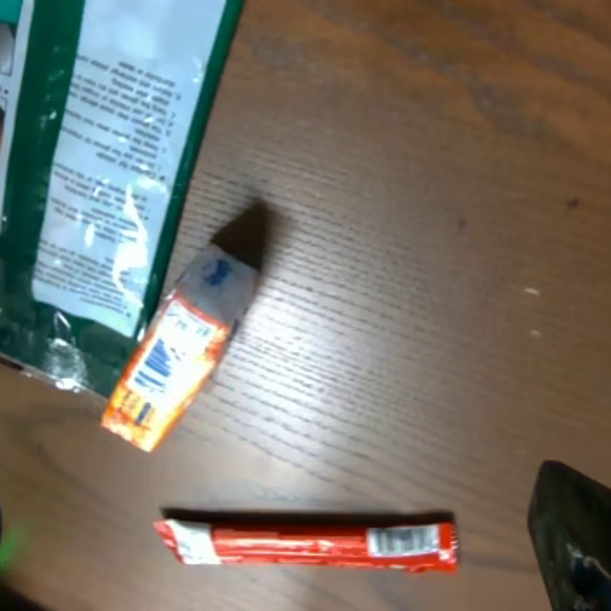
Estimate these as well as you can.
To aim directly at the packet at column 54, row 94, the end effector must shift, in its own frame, up.
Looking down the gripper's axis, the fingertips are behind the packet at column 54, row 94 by 16.1 centimeters.
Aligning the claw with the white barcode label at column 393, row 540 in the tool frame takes 6.6 centimeters right and 14.2 centimeters down.
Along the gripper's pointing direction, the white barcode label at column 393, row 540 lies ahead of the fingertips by 12.9 centimeters.
